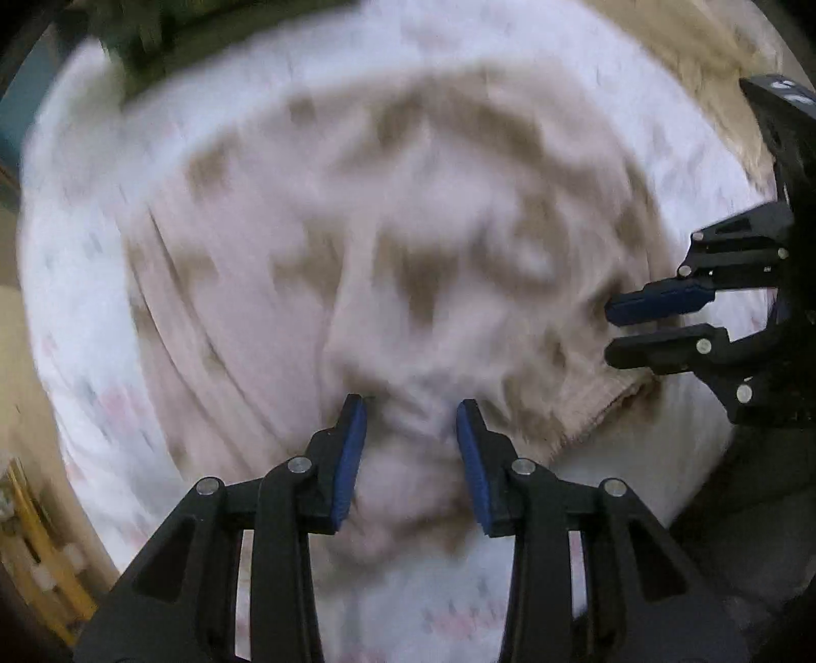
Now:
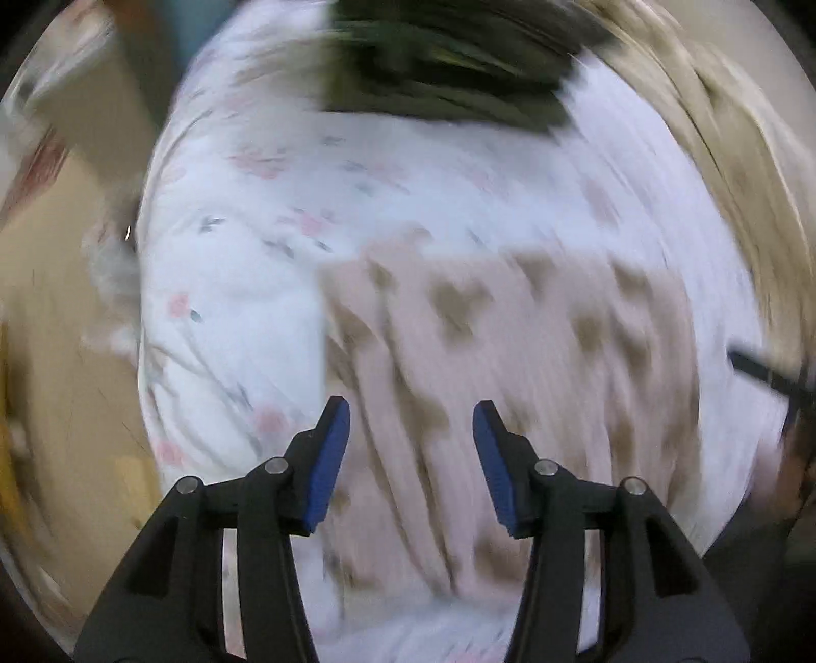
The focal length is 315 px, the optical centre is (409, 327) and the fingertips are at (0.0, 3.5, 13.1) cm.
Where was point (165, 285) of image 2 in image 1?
[38, 334]
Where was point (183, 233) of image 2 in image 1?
[41, 287]
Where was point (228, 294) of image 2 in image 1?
[69, 312]
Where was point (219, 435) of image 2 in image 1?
[90, 438]
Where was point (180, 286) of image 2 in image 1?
[45, 328]
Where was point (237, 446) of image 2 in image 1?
[101, 442]
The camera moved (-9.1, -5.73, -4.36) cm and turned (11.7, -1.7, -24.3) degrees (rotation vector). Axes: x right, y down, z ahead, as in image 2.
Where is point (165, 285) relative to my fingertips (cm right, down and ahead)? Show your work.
Same point in image 1: (38, 334)
Lens distortion: too large to triangulate
Depth by eye: about 16.0 cm
Right of the camera: about -16.1 cm
Down from the camera: about -2.8 cm
Offset = (right, down, depth) - fingertips = (-16.1, -2.8, 16.0) - (0.0, 3.5, 13.1) = (-16.1, -6.3, 2.9) cm
Between the fingers? no
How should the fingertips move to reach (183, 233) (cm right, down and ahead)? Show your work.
Same point in image 1: (41, 287)
Lens distortion: too large to triangulate
Depth by eye: about 17.7 cm
Right of the camera: about -16.4 cm
Down from the camera: about -6.8 cm
Offset = (right, down, depth) - fingertips = (-16.4, -6.8, 17.7) - (0.0, 3.5, 13.1) = (-16.4, -10.3, 4.6) cm
Between the fingers? no
